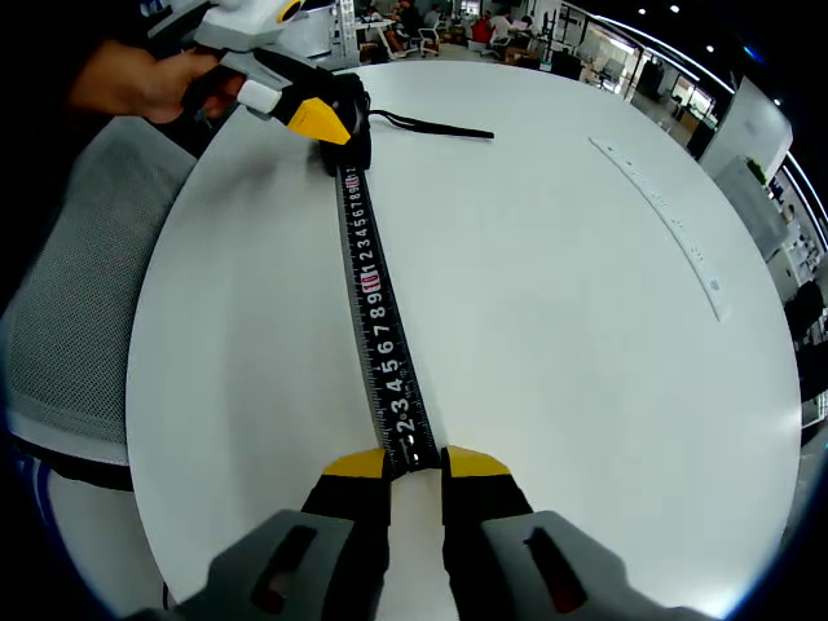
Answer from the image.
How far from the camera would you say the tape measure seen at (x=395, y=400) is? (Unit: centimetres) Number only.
11.6
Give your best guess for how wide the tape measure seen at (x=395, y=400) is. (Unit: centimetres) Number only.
2.3
